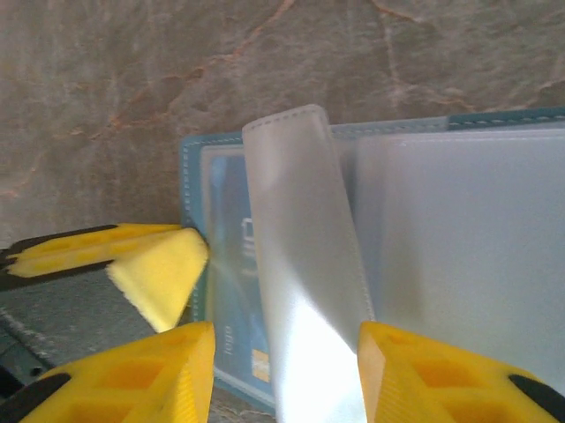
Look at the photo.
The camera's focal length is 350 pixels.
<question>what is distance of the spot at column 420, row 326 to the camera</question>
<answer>about 9.7 centimeters</answer>
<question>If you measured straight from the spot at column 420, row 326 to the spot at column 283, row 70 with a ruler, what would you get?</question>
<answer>about 9.4 centimeters</answer>
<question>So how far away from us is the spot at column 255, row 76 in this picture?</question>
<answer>about 12.8 centimeters</answer>
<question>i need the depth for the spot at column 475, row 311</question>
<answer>about 8.6 centimeters</answer>
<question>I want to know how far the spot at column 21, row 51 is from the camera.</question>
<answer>about 24.5 centimeters</answer>
